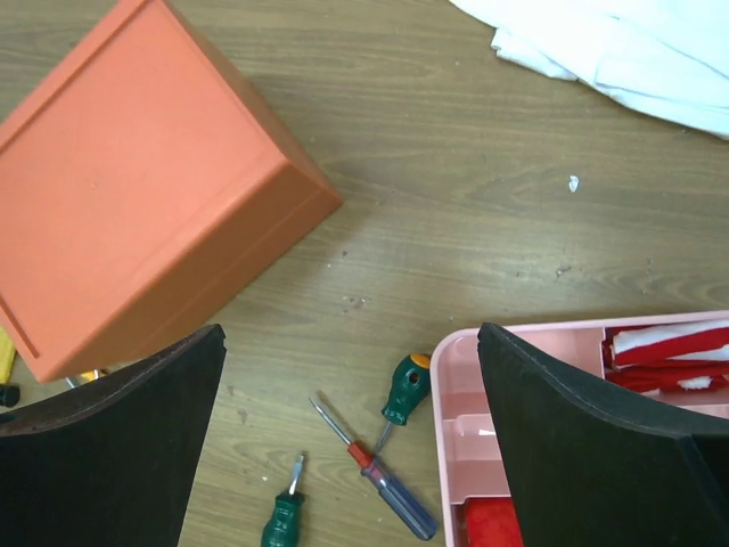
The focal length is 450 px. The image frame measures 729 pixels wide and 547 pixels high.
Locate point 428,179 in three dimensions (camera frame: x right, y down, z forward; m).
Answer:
(0.054, -0.086, 0.398)

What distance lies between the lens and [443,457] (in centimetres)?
31.0

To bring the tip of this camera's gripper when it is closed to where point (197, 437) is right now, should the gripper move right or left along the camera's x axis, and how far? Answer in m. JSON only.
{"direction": "left", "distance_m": 0.042}

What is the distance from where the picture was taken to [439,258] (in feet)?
1.299

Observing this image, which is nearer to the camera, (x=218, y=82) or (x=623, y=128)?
(x=218, y=82)

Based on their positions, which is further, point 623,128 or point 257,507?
point 257,507

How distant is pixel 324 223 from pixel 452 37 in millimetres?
203

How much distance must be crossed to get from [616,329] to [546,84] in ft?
0.702

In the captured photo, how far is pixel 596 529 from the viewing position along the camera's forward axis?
76mm

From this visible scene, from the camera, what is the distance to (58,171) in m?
0.304

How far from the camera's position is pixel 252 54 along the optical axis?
43.3 centimetres

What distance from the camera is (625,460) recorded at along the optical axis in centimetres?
6.7

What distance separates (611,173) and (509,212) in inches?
3.43

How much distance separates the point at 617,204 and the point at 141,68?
372mm

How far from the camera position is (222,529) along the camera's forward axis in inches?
17.12

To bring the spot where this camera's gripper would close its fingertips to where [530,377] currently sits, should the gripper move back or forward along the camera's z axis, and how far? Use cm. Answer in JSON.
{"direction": "back", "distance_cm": 4.5}

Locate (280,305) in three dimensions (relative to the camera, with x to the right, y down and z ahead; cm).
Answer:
(-8.2, 2.9, 42.4)

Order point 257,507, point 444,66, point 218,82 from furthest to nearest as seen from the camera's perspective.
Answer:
point 257,507
point 444,66
point 218,82

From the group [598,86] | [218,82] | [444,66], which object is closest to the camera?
[218,82]

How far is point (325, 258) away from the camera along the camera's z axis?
416mm

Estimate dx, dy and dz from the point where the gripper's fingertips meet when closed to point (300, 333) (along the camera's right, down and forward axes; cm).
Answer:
(-5.7, 3.4, 27.1)

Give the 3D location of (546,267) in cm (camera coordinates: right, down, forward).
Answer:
(15.1, -0.7, 37.8)

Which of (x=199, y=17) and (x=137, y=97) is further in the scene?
(x=199, y=17)

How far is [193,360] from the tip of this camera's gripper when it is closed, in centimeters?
5.0

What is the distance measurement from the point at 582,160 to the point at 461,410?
0.230 meters

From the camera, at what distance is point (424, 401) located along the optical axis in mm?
397

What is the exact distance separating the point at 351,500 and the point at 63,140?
1.222 ft
